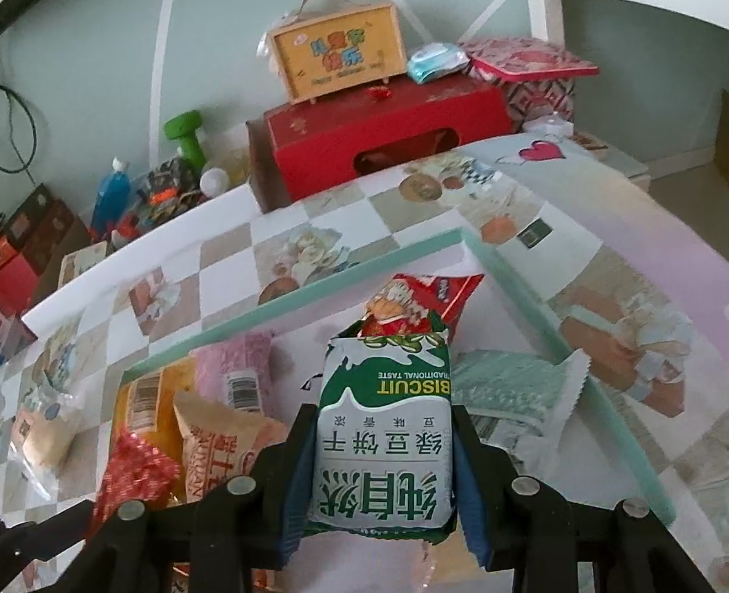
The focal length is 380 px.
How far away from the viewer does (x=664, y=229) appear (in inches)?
9.62

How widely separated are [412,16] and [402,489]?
742mm

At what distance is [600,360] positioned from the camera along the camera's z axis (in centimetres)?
18.4

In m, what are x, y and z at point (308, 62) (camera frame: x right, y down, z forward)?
(-0.088, -0.359, 0.498)

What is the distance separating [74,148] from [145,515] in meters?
0.759

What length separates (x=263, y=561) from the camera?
0.062 metres

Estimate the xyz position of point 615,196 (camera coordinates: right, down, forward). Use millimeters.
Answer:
(230, -95, 286)

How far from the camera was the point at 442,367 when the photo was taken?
0.367 feet

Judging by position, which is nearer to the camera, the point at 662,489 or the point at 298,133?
the point at 662,489

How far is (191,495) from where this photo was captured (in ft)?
0.456

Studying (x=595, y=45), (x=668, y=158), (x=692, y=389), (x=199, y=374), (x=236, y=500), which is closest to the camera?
(x=236, y=500)

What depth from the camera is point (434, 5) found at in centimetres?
55.1

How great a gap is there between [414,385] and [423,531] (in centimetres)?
4.2

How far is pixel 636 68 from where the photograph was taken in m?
0.685

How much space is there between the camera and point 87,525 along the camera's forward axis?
134mm

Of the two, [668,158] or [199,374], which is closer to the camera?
[199,374]

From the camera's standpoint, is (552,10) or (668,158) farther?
(668,158)

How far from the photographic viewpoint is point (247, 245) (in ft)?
1.184

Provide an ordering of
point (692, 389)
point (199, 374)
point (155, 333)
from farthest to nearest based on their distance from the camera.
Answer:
point (155, 333) → point (199, 374) → point (692, 389)

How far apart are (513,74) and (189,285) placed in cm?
48.7

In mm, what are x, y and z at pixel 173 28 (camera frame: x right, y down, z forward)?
(-325, -456, 461)

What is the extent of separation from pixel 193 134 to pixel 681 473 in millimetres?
731

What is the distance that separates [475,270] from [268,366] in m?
0.156
